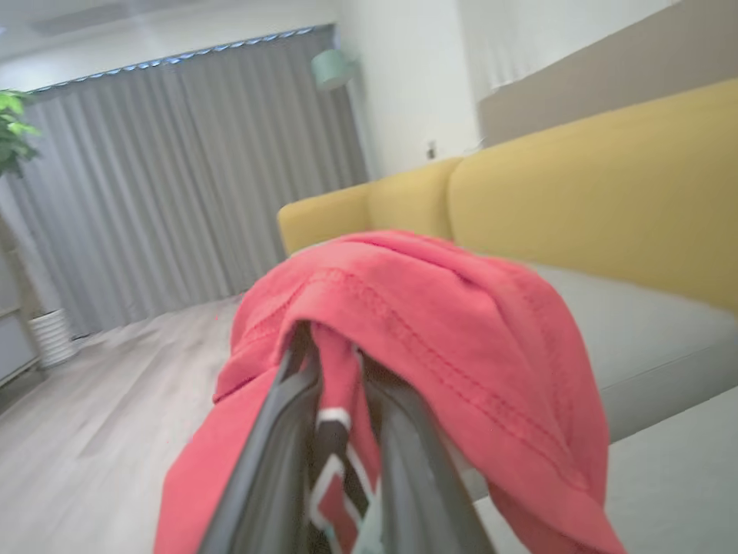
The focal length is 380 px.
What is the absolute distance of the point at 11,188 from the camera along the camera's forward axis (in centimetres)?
282.5

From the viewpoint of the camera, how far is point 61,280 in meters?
3.04

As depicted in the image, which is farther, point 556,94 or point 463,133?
point 463,133

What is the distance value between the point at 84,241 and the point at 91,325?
2.432 ft

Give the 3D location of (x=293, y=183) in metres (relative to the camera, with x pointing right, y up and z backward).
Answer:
(-0.692, 0.852, -3.434)

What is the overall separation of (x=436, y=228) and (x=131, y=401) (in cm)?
156.6

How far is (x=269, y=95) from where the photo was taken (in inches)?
128.99

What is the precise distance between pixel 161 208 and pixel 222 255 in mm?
643

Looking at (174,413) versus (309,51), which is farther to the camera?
(309,51)

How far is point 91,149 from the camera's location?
2.96 m

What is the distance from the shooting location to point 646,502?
11.20 inches

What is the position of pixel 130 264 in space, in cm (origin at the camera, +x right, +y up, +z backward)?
(-211.0, 11.5, -317.0)

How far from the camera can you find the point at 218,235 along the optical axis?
332.3cm

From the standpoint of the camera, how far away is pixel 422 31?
1.98 metres

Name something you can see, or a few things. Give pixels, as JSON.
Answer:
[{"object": "garment", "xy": [433, 323]}]

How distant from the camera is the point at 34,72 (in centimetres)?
273.7

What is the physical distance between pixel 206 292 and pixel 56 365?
1.27 meters

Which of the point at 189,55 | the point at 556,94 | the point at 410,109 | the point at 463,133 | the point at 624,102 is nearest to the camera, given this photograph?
the point at 624,102
